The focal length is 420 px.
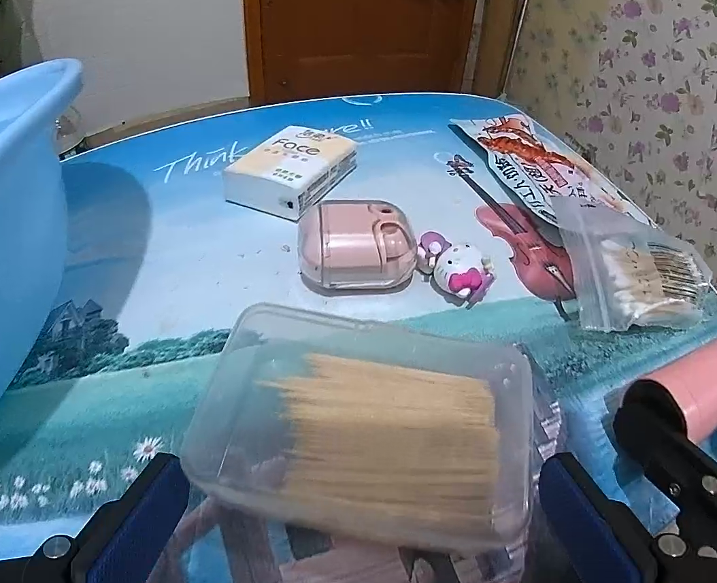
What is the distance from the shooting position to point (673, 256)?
0.17 metres

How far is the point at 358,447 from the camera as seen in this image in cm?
12.2

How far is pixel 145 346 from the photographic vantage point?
150mm

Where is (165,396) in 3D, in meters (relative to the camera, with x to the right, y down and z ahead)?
(-0.070, 0.036, 0.136)

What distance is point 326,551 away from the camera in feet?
0.34

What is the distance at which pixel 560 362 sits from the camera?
154 millimetres

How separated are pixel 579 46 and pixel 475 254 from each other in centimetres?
138.2

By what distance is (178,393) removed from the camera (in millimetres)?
137

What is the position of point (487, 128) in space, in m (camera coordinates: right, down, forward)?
(0.095, -0.123, 0.286)

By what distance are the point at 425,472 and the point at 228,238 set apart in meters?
0.14

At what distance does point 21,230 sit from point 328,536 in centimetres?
14.4

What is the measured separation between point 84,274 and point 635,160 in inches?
52.60

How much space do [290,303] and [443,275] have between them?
63 mm

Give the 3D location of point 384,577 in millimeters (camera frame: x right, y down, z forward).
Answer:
(7, 81, 99)

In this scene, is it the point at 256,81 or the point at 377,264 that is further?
the point at 256,81

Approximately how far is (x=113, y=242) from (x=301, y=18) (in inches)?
56.29

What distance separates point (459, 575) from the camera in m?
0.10

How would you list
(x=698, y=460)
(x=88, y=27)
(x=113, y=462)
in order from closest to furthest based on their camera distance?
(x=698, y=460), (x=113, y=462), (x=88, y=27)

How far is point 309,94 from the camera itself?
1.50 m

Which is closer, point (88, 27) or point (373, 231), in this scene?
point (373, 231)

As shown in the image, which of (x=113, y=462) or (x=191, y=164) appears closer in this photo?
(x=113, y=462)

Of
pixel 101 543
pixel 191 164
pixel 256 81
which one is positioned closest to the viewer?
pixel 101 543

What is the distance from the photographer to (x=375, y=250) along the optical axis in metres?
0.16
